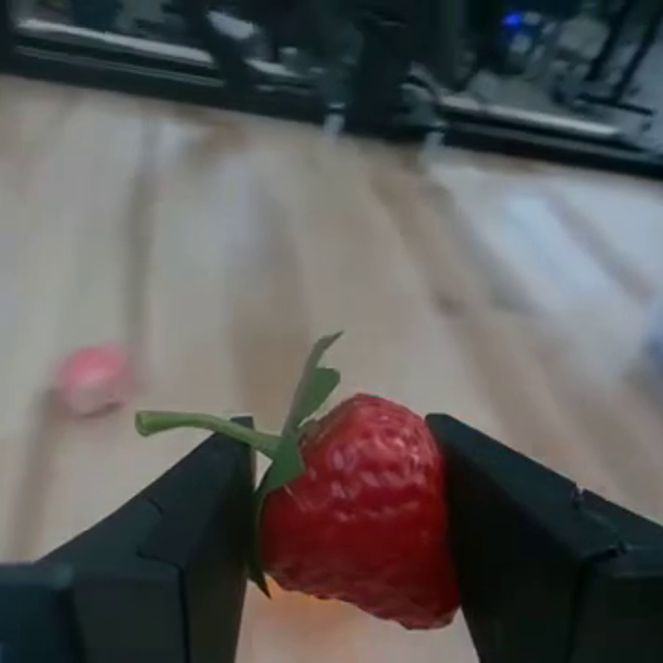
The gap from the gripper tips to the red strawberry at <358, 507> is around 0.025 meters.
